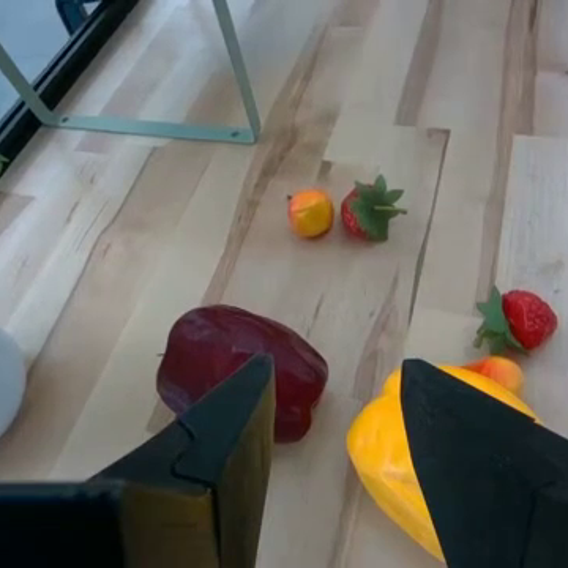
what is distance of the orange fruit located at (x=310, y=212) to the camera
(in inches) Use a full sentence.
The distance from the camera to the orange fruit located at (x=310, y=212) is 12.8 in.

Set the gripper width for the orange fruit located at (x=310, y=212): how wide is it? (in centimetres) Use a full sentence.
The estimated width of the orange fruit located at (x=310, y=212) is 2.9 cm.

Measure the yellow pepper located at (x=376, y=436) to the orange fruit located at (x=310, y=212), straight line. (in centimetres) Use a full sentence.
The 3D distance between the yellow pepper located at (x=376, y=436) and the orange fruit located at (x=310, y=212) comes to 16.1 cm.

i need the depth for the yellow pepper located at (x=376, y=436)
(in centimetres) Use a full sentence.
The range from the camera to the yellow pepper located at (x=376, y=436) is 20.9 cm.

